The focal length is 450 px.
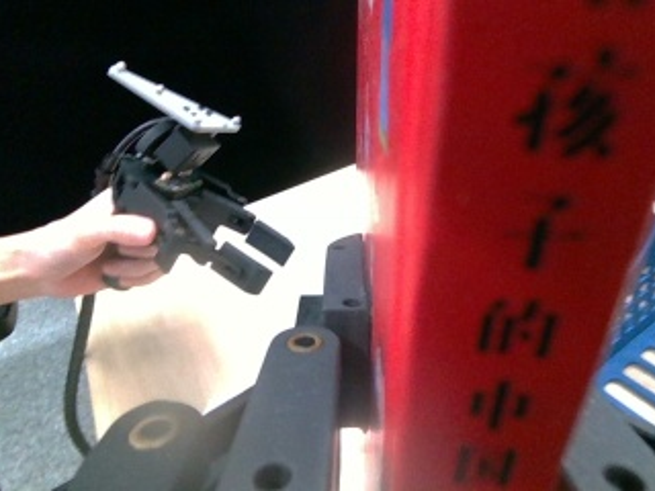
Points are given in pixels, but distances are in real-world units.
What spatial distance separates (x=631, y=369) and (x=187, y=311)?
15.22 inches

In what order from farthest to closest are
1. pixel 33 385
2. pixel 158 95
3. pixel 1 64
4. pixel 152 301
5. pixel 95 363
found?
pixel 33 385 → pixel 1 64 → pixel 152 301 → pixel 95 363 → pixel 158 95

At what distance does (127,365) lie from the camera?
399mm

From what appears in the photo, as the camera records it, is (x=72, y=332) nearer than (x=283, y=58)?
No

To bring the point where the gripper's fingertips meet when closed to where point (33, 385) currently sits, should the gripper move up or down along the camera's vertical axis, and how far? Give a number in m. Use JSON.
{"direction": "down", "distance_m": 0.399}

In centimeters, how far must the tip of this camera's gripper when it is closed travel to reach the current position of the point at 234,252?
21.3

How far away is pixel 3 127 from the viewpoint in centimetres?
67.0

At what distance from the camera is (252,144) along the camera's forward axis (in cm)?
78.7

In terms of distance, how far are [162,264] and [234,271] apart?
0.05m

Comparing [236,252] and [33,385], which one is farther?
[33,385]

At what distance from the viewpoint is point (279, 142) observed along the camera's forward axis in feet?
2.63

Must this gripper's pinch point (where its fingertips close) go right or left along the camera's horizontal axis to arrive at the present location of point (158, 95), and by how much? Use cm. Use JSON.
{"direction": "left", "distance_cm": 12.9}

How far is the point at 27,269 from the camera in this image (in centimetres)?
33.1

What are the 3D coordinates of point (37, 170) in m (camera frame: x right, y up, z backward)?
(-0.451, 0.117, -0.709)

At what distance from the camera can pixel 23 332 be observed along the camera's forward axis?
1523 mm

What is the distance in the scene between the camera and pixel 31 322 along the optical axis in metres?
1.56

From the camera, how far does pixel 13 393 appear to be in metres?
1.30

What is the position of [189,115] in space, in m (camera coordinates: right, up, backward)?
(-0.093, 0.088, -0.304)

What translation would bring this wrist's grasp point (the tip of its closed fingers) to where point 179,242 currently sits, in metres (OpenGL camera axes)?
(-0.112, 0.010, -0.187)

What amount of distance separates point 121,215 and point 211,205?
68 millimetres

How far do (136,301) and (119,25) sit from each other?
435mm

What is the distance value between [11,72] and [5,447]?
99.3cm

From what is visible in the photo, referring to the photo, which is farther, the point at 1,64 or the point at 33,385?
the point at 33,385

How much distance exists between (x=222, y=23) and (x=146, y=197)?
0.50 m

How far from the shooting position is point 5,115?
66.4cm

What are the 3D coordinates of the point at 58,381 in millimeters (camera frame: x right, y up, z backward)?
(-781, -396, -1316)

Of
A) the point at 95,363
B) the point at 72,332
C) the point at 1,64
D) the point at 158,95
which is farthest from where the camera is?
the point at 72,332
